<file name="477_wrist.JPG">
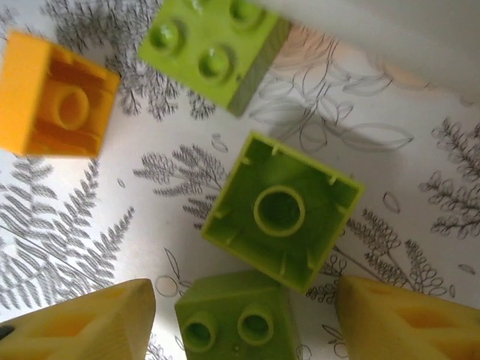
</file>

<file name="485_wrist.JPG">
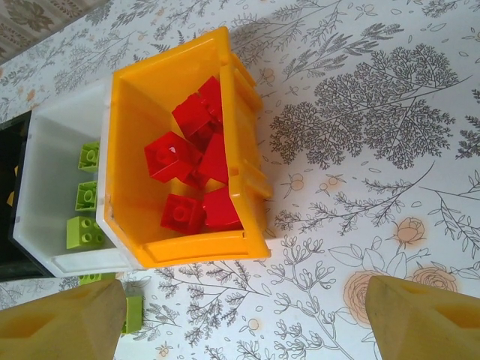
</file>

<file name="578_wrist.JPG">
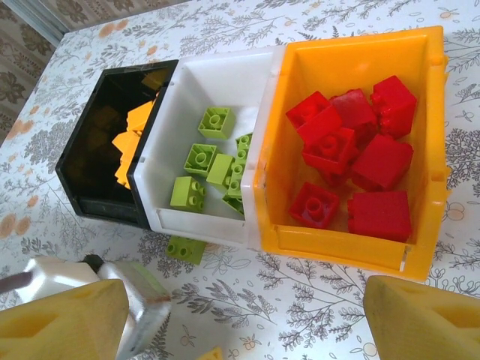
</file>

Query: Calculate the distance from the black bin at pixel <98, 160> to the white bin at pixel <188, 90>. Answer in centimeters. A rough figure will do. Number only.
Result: 15
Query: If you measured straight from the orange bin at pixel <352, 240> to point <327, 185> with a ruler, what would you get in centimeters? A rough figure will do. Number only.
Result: 7
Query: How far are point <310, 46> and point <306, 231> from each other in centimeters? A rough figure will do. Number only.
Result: 16
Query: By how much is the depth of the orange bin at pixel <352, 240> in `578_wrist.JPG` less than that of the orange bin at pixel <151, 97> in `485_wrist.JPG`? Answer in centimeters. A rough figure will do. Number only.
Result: 8
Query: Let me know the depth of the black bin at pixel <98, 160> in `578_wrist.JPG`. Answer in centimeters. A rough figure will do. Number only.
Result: 36
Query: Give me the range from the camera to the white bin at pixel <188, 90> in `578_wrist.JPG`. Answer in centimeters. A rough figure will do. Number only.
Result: 32
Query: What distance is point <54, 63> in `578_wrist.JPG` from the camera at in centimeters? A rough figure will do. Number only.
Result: 61
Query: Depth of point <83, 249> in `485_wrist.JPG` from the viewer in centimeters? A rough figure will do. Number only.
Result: 32
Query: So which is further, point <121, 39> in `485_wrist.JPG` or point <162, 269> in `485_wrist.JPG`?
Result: point <121, 39> in `485_wrist.JPG`
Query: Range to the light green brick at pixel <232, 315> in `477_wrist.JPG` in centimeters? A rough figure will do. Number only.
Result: 8
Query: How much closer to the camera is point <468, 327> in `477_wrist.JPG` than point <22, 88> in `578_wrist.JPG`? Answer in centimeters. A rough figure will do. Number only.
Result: 59
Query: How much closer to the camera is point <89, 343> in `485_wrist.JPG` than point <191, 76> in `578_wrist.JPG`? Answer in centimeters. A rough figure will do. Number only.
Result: 24
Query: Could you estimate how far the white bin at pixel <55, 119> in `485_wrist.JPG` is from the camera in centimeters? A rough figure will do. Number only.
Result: 32
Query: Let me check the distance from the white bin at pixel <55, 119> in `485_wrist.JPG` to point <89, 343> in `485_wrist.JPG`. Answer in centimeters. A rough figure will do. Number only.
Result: 32
